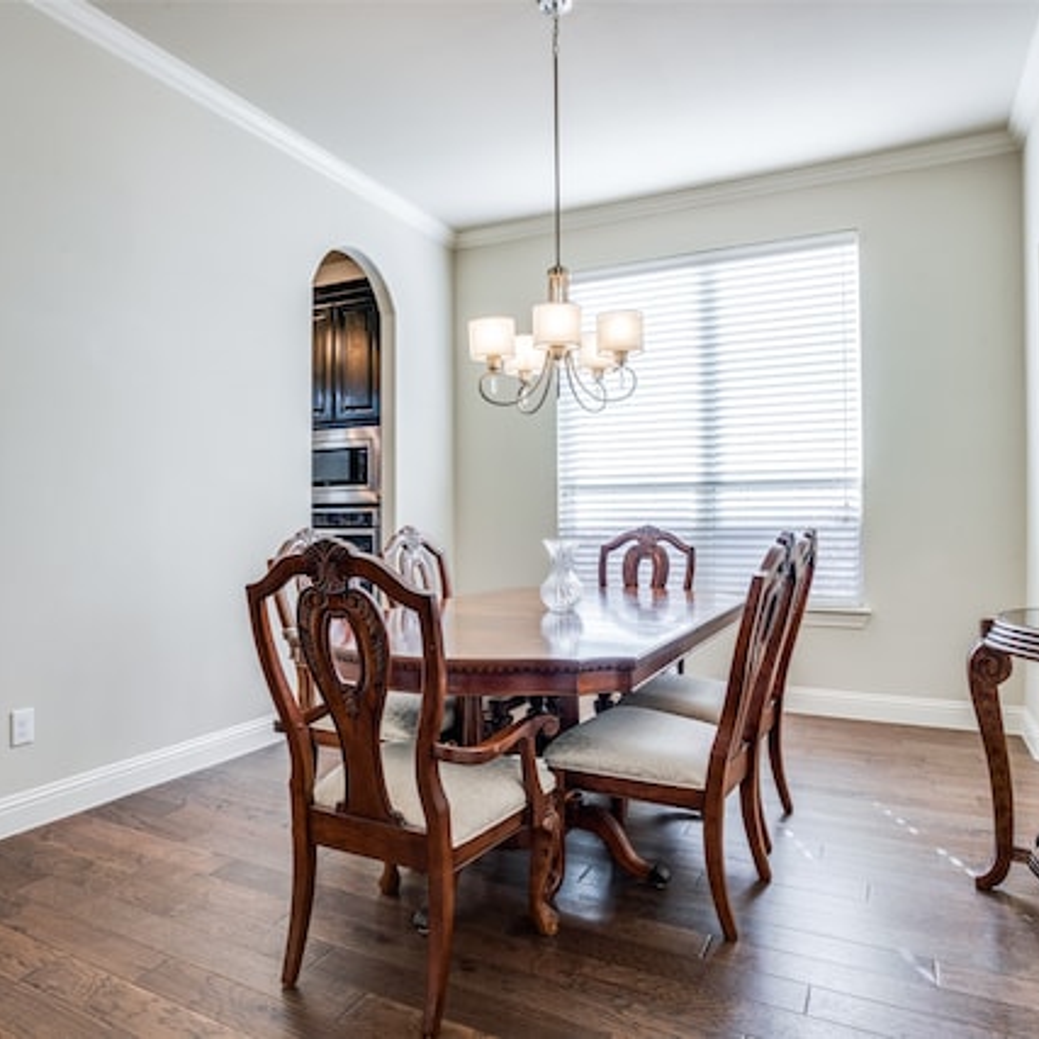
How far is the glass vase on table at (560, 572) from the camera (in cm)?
272.1
